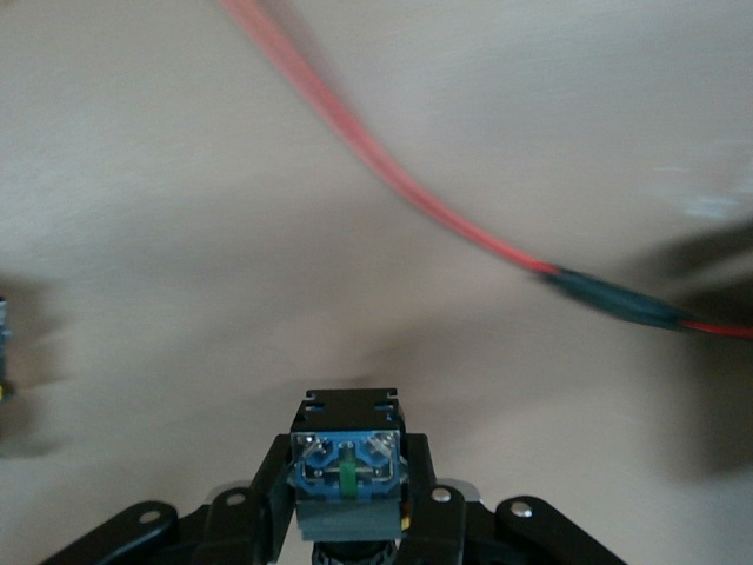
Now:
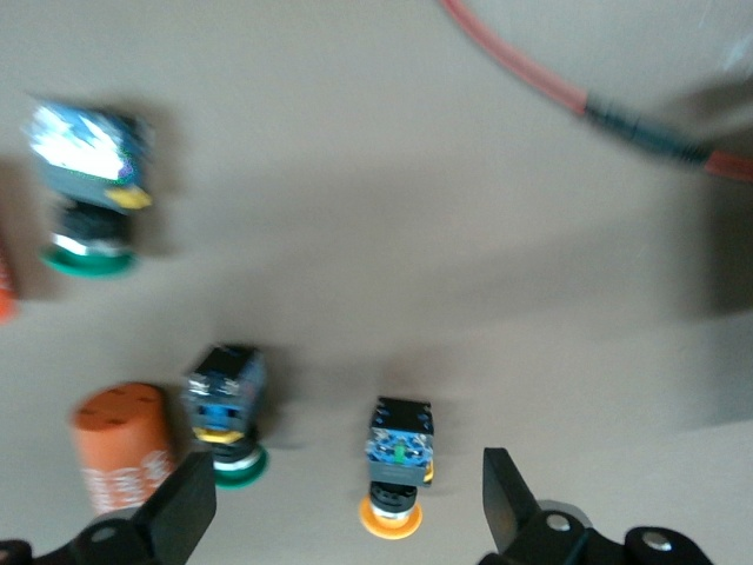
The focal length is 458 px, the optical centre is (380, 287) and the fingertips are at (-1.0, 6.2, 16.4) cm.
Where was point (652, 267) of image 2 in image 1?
[639, 429]
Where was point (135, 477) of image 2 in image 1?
out of view
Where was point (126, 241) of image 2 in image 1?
out of view
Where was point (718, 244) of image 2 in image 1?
[708, 402]
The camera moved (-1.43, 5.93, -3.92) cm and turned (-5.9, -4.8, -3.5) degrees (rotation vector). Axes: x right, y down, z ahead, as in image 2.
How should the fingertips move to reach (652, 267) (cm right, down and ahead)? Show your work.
Match in image 1: (639, 429)
Lens distortion: small
Without the rotation = (639, 429) rotated by (5.9, 4.8, 3.5) degrees = (676, 402)
Disparity in y = 402 - 267 = 135 px
Pixels from centre = 402 - 287 = 115 px
Depth = (focal length × move down - pixels from centre × move ahead) / disparity = (458 × 5.93 - 115 × (-3.92)) / 135 = (2715.94 - (-450.8)) / 135 = 3166.74 / 135 = 23.5 cm
Right of the camera = (x - centre x) × depth / focal length = (652 - 380) × 23.5 / 458 = 14.0 cm
Down from the camera = (y - centre y) × depth / focal length = (267 - 287) × 23.5 / 458 = -1.0 cm
From the fingertips = (right, down, depth) - fingertips = (14.0, -1.0, 23.5) - (-1.0, 6.2, 16.4) = (15.0, -7.2, 7.1) cm
Between the fingers? no
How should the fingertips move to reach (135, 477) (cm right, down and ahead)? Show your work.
Match in image 1: out of view, so can't triangulate
Depth ≈ 26.4 cm
Right of the camera ≈ -14.3 cm
Down from the camera ≈ 11.1 cm
From the fingertips = (right, down, depth) - fingertips = (-14.3, 11.1, 26.4) - (-1.0, 6.2, 16.4) = (-13.3, 4.9, 10.0) cm
Between the fingers? no
